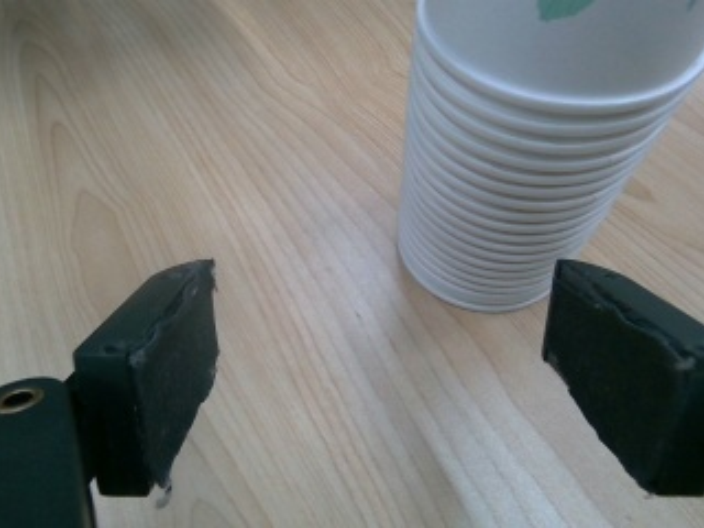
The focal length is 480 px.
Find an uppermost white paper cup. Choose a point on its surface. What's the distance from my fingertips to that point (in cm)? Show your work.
Where the fingertips would meet: pixel (380, 291), depth ≈ 11.2 cm
Uppermost white paper cup: pixel (568, 53), depth ≈ 9.7 cm
Ahead = object depth - fingertip depth = 9.7 - 11.2 = -1.5 cm
Right of the fingertips ≈ 3.8 cm
Down from the fingertips ≈ -5.0 cm
Distance = √(ahead² + right² + down²) = √((-1.5)² + 3.8² + (-5.0)²) = 6.5 cm
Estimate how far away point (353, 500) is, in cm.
15.5
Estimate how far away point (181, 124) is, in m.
0.256
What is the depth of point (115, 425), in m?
0.067
